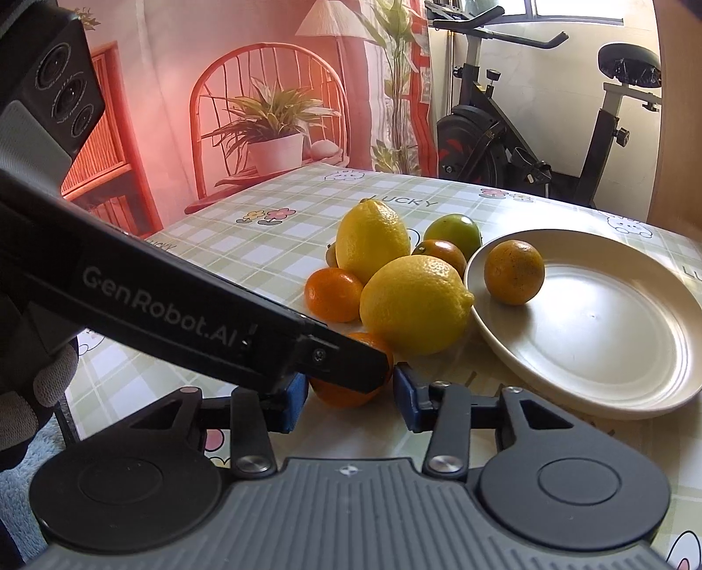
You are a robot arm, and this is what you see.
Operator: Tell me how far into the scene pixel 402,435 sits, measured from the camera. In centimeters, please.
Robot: 14.4 centimeters
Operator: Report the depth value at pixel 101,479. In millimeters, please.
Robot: 41 millimeters
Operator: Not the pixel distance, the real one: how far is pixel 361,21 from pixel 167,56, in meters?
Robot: 0.531 meters
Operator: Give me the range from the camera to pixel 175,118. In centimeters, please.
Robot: 54.8 centimeters
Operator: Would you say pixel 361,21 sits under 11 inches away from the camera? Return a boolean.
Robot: false
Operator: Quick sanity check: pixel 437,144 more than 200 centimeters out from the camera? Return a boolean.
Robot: false
